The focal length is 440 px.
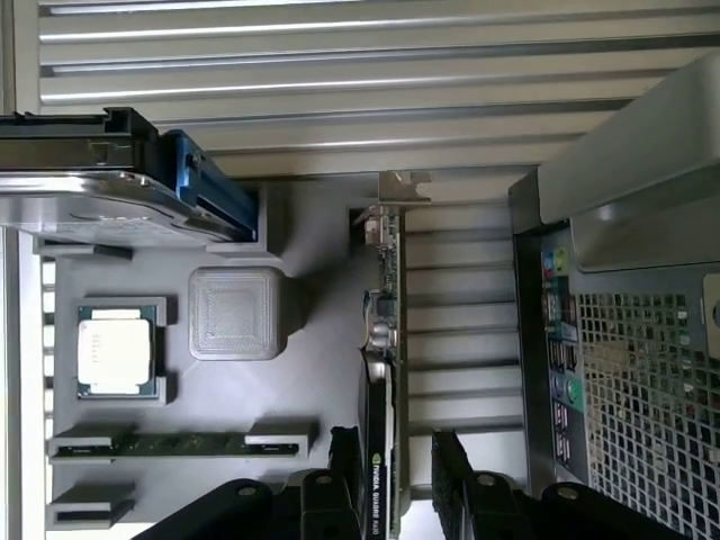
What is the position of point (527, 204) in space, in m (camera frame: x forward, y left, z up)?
(0.243, -0.093, 0.039)

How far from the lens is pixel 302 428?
0.26 meters

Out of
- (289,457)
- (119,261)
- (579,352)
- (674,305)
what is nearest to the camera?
(674,305)

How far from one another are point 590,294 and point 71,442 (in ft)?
0.94

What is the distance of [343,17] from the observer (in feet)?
0.95

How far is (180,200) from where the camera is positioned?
15.1 centimetres

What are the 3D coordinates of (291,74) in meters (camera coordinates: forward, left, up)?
(0.287, 0.044, 0.131)

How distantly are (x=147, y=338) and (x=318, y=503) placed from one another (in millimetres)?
206

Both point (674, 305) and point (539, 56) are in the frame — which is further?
point (539, 56)

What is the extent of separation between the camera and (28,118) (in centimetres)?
12.7

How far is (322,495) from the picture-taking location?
9.0 cm

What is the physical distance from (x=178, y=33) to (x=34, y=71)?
9.8 centimetres

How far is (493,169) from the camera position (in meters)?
0.28

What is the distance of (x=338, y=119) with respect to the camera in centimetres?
28.6

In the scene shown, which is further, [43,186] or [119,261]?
[119,261]

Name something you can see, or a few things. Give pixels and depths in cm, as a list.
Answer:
- memory stick [180, 447]: 25.0 cm
- processor [113, 351]: 25.6 cm
- gpu [386, 326]: 20.3 cm
- silver bracket [403, 186]: 15.6 cm

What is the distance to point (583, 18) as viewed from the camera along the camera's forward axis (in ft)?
0.95

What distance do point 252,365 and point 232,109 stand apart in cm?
16.4
